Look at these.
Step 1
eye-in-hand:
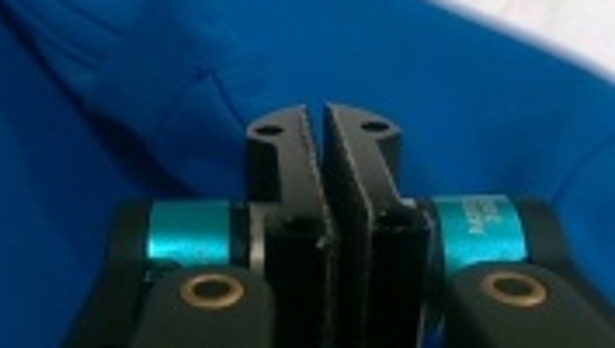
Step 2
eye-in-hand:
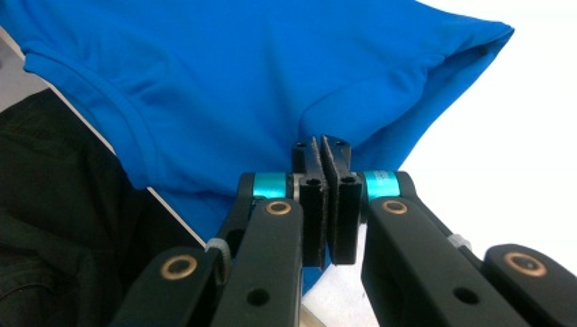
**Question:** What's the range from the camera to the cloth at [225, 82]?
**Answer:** Approximately 18.7 centimetres.

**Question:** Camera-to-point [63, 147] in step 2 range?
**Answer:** Approximately 33.4 centimetres.

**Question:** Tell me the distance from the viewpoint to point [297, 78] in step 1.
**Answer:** Approximately 19.1 centimetres.

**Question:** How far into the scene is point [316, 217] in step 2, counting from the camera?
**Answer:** Approximately 8.5 centimetres.

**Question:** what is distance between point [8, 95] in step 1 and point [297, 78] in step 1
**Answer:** Approximately 7.1 centimetres.

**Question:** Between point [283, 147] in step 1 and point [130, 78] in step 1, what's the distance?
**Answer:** Approximately 6.4 centimetres.

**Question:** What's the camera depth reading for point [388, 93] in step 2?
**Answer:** Approximately 18.3 centimetres.

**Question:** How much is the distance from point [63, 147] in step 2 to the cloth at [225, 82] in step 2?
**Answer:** Approximately 26.4 centimetres.

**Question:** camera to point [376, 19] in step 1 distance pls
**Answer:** Approximately 20.9 centimetres.

